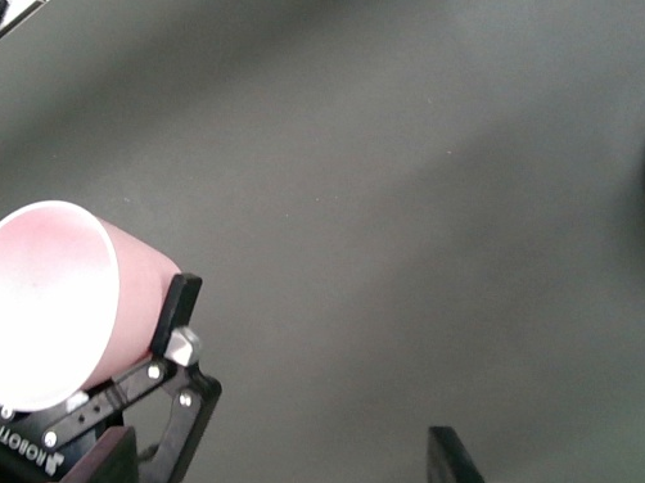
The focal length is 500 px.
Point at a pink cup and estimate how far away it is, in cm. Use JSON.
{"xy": [61, 293], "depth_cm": 23.0}
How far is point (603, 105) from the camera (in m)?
0.55
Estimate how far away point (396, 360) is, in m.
0.65
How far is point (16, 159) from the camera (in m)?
0.65
